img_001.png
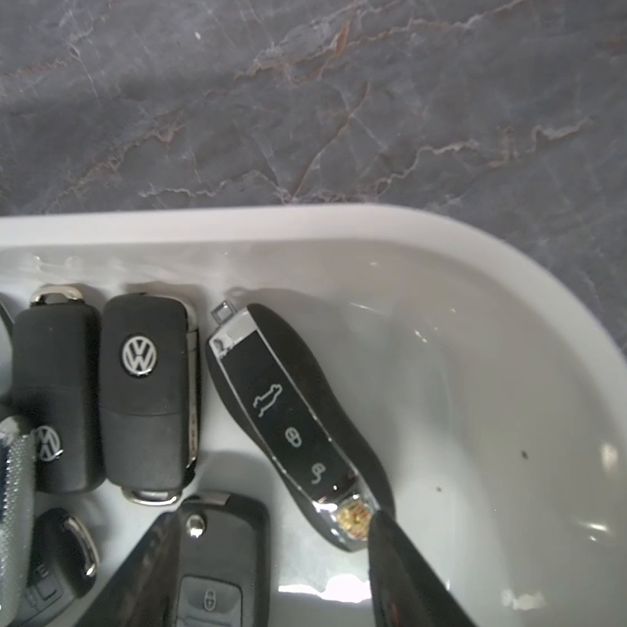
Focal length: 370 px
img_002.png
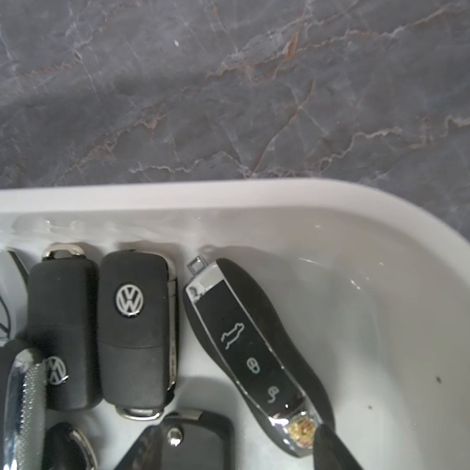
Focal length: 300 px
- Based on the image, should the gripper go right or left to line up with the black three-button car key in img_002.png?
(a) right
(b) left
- b
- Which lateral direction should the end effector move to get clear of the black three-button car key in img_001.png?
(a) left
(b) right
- b
